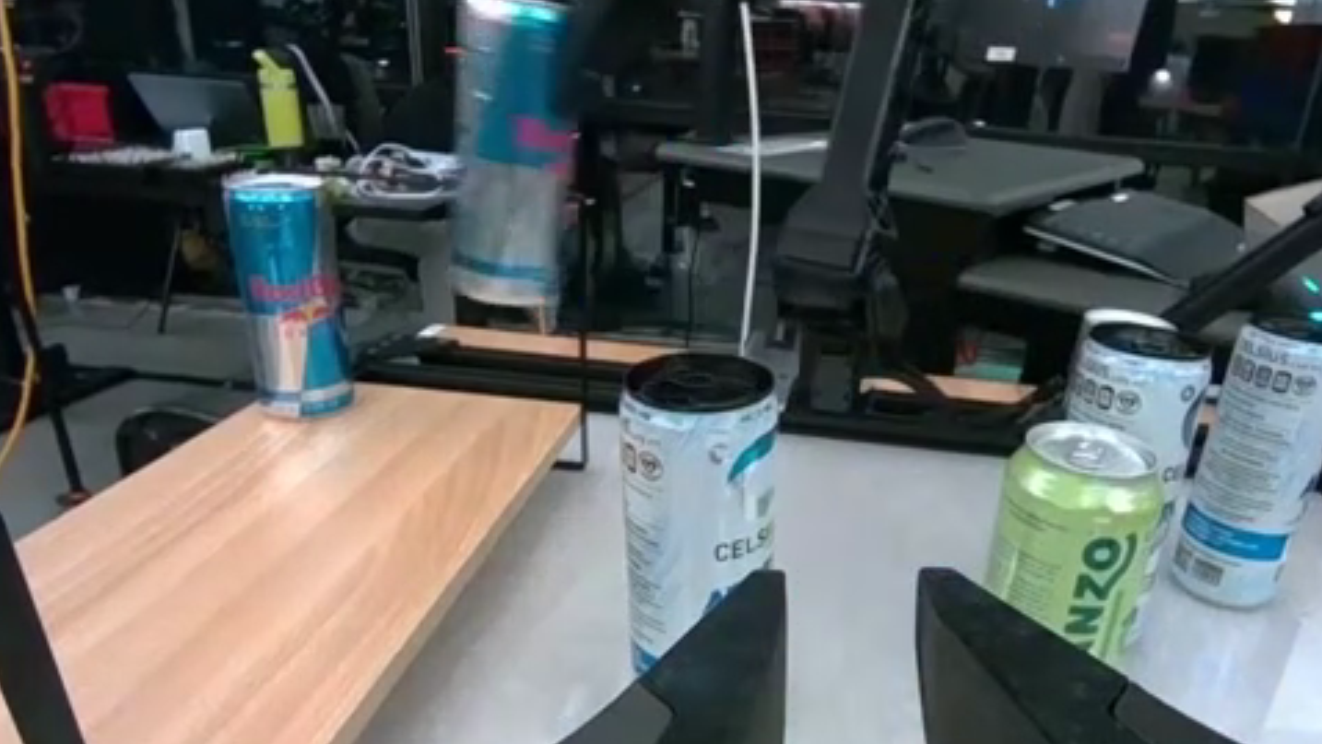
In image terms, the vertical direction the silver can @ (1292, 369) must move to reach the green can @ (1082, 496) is down.
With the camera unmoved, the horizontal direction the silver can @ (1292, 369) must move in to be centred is left.
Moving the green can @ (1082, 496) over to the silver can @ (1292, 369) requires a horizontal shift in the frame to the right.
